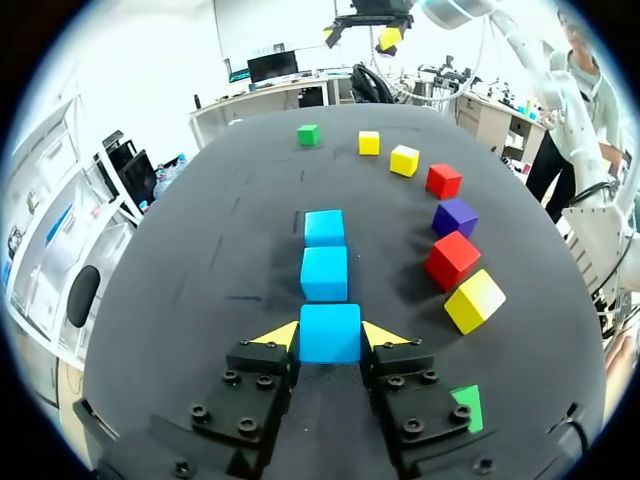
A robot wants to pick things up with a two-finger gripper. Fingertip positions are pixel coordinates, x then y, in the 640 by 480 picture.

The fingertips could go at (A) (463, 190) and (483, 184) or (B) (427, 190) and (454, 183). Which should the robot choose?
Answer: B

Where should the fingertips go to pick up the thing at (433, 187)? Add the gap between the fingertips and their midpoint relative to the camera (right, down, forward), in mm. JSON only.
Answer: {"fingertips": [[420, 188], [462, 186]], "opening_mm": 65, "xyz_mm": [139, -71, 226]}

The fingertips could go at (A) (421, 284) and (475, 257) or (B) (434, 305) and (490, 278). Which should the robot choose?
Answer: A

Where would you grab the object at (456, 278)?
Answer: [[403, 268], [481, 259]]

